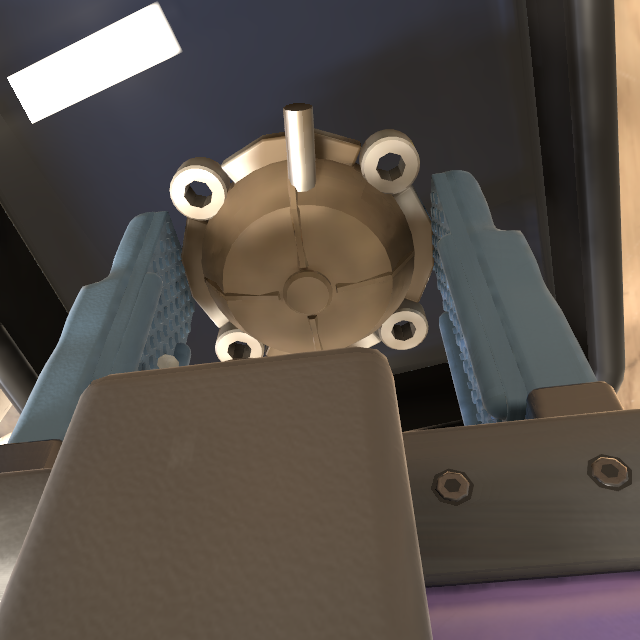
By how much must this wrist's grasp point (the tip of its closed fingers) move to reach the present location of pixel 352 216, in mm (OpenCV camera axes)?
(11, -2, -22)

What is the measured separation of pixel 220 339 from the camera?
0.164 m

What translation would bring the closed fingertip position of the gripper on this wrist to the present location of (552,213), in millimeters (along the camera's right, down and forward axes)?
(87, -16, 52)

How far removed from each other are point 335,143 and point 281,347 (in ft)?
0.175

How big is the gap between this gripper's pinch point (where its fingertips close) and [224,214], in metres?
0.024

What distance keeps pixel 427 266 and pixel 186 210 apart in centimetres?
6.4

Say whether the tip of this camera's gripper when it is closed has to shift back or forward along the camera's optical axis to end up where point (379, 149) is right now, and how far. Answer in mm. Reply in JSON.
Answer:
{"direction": "back", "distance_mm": 20}

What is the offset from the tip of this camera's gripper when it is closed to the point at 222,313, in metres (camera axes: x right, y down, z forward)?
(-0.023, 0.020, 0.007)

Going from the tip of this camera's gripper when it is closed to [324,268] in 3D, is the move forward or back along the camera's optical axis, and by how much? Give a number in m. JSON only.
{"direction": "back", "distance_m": 0.018}

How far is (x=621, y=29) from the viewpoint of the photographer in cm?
20.0

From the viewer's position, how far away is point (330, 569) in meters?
0.040

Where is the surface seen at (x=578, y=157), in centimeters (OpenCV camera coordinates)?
(7.2, -4.5, 16.1)

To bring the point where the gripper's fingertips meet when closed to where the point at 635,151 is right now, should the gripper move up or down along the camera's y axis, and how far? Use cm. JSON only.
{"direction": "up", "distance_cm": 4.2}

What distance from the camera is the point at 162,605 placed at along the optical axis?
40mm

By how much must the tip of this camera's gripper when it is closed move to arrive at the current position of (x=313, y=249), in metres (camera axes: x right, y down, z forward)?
(0.002, 0.006, -0.021)

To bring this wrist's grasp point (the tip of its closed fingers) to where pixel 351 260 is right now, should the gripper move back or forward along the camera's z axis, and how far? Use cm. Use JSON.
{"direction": "back", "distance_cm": 1.9}

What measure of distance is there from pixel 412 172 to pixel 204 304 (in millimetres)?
66

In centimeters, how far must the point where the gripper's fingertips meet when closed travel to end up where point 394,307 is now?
3.1

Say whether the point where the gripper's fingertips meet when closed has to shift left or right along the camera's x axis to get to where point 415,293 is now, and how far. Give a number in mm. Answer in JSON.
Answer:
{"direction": "right", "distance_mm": 30}

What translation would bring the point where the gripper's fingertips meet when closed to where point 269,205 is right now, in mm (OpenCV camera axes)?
(-8, -4, -22)
